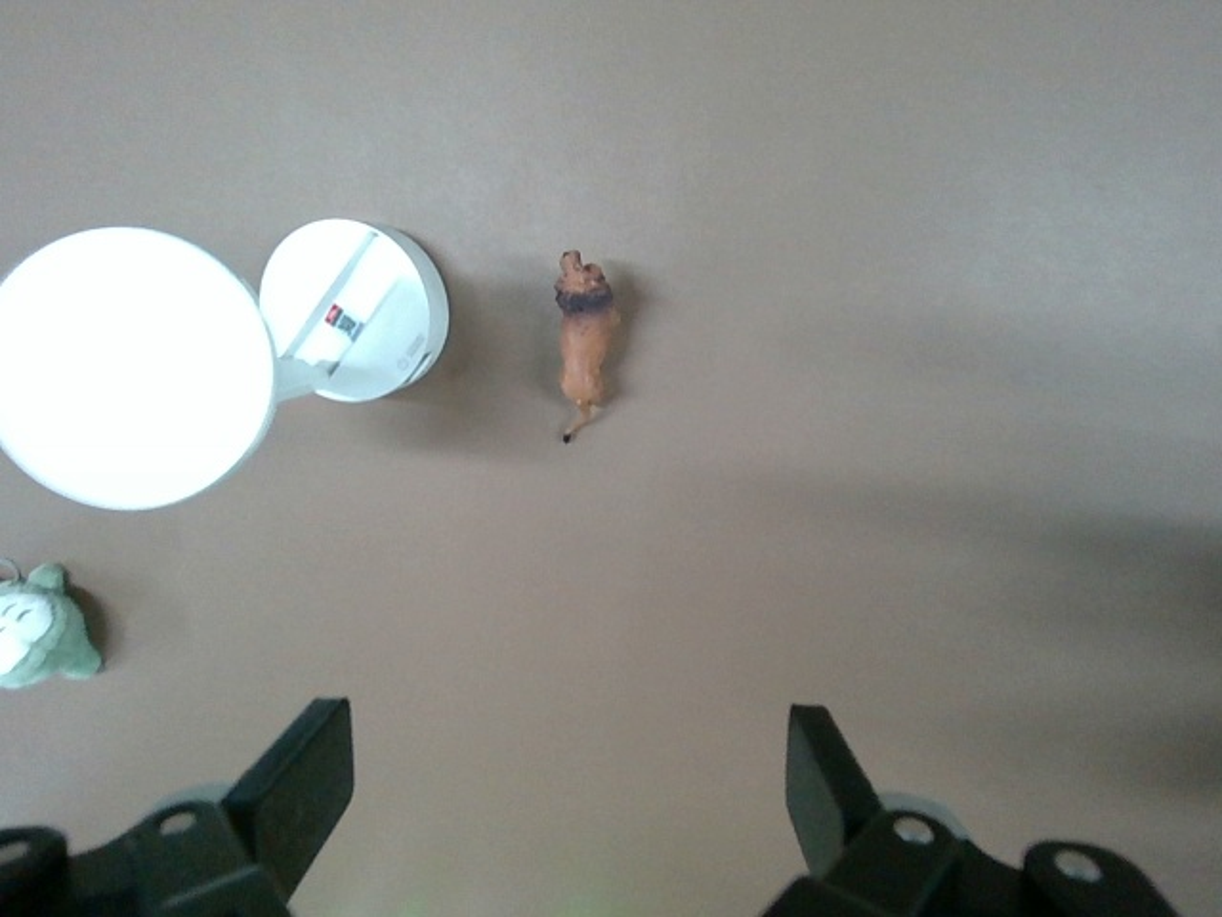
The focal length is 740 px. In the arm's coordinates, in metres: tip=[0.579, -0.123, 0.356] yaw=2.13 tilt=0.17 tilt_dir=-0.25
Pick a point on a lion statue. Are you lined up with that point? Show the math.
Lion statue: pixel (587, 344)
Going straight down, the gripper lands at: (666, 450)
Offset right in the picture ≈ -0.045 m
Offset up in the picture ≈ 0.075 m
Picture right, in the arm's axes = (cos(yaw), sin(yaw)) = (cos(2.13), sin(2.13)) = (-0.531, 0.848)
Picture up, in the arm's axes = (-sin(yaw), cos(yaw)) = (-0.848, -0.531)
Move = offset right × picture right + offset up × picture up = -0.045 × (-0.531, 0.848) + 0.075 × (-0.848, -0.531) = (-0.040, -0.078) m
Goal = tip + move = (0.579, -0.123) + (-0.040, -0.078) = (0.539, -0.201) m
Distance to move = √((-0.040)² + (-0.078)²) = 0.088 m
Lined up (within 0.02 m)? 0.088 ≥ 0.02, so no
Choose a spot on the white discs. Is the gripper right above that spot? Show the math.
White discs: pixel (354, 312)
Going straight down, the gripper lands at: (666, 450)
Offset right in the picture ≈ -0.201 m
Offset up in the picture ≈ 0.097 m
Picture right, in the arm's axes = (cos(yaw), sin(yaw)) = (cos(2.13), sin(2.13)) = (-0.531, 0.848)
Picture up, in the arm's axes = (-sin(yaw), cos(yaw)) = (-0.848, -0.531)
Move = offset right × picture right + offset up × picture up = -0.201 × (-0.531, 0.848) + 0.097 × (-0.848, -0.531) = (0.024, -0.222) m
Goal = tip + move = (0.579, -0.123) + (0.024, -0.222) = (0.603, -0.345) m
Distance to move = √(0.024² + (-0.222)²) = 0.223 m
Lined up (within 0.02 m)? 0.223 ≥ 0.02, so no
